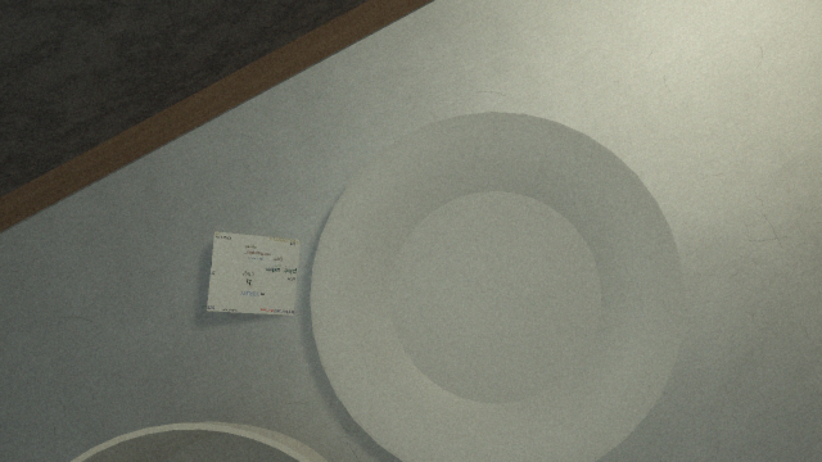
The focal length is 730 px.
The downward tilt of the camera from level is 86°.
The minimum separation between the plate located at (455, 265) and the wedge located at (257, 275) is 2.0 centimetres.
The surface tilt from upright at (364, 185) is 80°.
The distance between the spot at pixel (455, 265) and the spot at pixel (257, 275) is 14.0 centimetres.
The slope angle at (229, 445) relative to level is 0°.
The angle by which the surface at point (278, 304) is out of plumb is 66°.
